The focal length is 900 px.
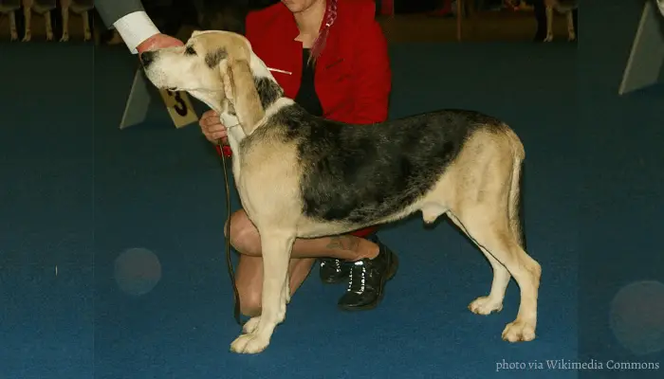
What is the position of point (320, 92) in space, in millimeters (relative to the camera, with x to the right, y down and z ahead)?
(-61, -504, 4656)

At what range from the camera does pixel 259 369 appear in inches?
152

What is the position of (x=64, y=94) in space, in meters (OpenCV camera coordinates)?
(-3.48, -1.24, 11.66)

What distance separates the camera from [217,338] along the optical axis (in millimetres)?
4195

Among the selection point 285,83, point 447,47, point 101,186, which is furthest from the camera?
point 447,47

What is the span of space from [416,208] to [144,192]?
3156 millimetres

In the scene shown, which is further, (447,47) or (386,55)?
(447,47)

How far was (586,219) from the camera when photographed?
575cm

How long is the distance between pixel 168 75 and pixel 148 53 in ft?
0.46

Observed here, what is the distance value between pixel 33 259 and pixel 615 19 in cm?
1294

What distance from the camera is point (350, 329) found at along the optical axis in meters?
4.32

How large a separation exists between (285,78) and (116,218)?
2.04 metres

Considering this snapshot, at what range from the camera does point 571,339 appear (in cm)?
410

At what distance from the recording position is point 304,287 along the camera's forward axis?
496 cm

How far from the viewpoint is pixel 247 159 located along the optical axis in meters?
3.87

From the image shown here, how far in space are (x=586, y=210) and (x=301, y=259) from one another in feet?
7.16

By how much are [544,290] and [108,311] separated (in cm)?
226

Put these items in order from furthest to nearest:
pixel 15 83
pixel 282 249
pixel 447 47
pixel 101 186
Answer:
1. pixel 447 47
2. pixel 15 83
3. pixel 101 186
4. pixel 282 249

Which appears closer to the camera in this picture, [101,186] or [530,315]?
[530,315]

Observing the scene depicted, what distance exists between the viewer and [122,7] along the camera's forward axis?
4148 mm

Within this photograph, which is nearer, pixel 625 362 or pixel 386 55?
pixel 625 362

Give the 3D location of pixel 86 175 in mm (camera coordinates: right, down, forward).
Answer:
(-1973, -111, 7230)

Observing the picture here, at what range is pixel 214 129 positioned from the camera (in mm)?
4125
